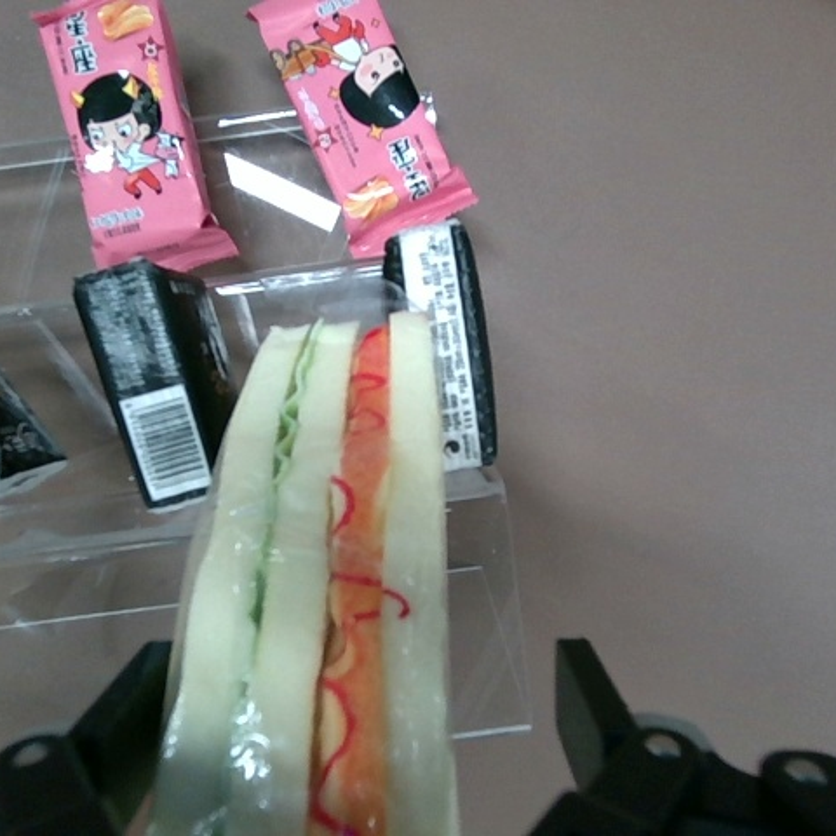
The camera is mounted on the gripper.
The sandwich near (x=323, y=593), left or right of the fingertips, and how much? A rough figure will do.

Left: 9 millimetres.

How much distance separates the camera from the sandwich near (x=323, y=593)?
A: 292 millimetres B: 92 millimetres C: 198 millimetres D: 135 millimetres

D

